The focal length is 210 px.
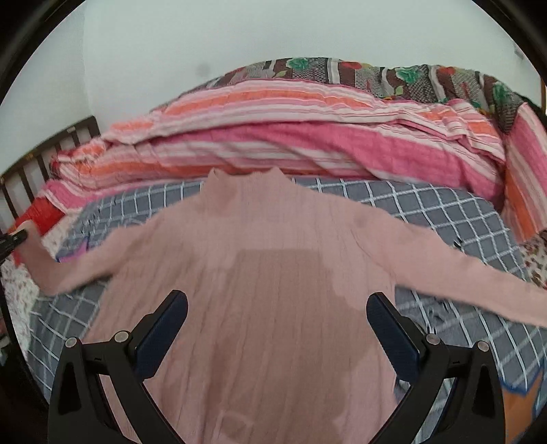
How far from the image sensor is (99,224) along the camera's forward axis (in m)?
0.368

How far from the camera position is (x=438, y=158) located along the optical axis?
11.54 inches

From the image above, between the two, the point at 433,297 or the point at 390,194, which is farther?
the point at 390,194

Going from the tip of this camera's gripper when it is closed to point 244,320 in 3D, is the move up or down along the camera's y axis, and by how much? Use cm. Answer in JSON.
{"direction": "down", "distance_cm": 4.9}

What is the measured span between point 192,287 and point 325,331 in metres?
0.155

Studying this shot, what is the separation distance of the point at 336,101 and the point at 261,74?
8.18 inches

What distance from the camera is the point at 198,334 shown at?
17.7 cm

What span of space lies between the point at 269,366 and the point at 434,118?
1.630ft

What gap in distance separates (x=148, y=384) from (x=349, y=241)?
11.07 inches

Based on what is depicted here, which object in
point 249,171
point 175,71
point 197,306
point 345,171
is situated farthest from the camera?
point 175,71

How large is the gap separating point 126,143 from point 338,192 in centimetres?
55.7

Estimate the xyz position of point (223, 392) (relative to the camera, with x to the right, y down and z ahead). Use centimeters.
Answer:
(-4.3, 12.8, 12.9)

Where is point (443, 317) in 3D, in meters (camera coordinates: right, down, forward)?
(0.178, 0.091, 0.160)

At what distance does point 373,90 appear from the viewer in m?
0.377

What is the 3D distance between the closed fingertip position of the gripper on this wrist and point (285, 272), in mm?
108

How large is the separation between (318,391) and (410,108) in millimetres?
496

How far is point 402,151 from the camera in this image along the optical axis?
0.314m

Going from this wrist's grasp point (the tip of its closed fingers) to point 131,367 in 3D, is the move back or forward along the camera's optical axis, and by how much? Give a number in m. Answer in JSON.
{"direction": "back", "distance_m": 0.082}

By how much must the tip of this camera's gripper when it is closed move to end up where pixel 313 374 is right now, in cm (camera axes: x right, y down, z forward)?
(2.8, 7.7, 1.1)

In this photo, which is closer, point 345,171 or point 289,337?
point 289,337

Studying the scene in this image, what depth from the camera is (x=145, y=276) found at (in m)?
0.242

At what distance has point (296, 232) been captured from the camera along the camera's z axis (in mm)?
286

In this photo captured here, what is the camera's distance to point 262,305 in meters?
0.205

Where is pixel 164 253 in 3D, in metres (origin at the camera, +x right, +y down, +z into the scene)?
(-0.163, 0.030, 0.273)

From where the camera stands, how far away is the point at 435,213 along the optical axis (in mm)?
275

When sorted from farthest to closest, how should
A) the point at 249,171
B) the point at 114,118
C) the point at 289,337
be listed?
the point at 114,118, the point at 249,171, the point at 289,337

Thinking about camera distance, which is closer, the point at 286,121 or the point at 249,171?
the point at 286,121
